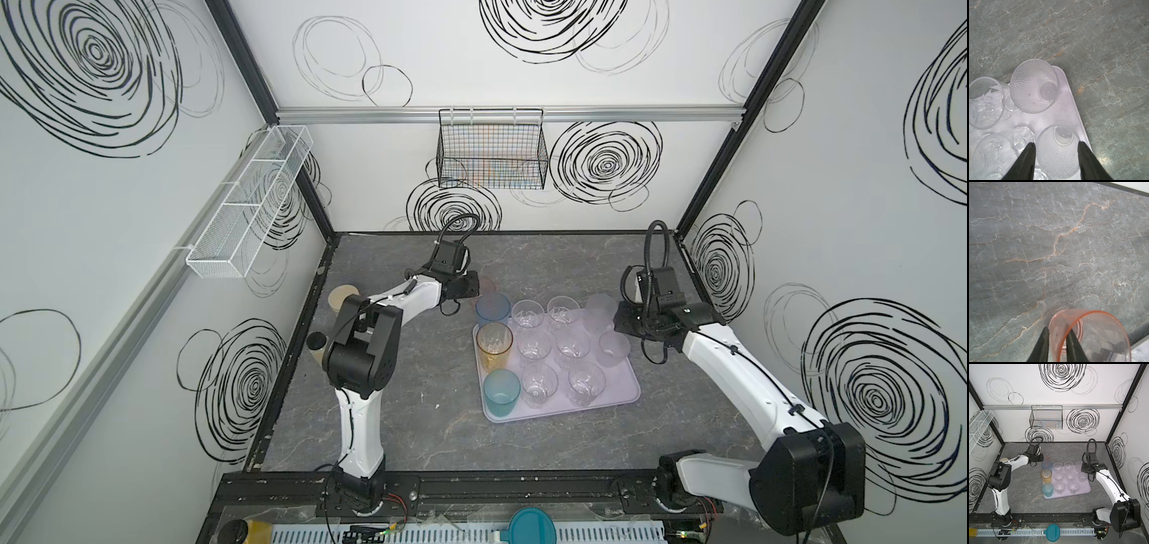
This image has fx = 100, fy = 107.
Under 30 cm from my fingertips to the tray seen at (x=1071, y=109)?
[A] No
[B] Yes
B
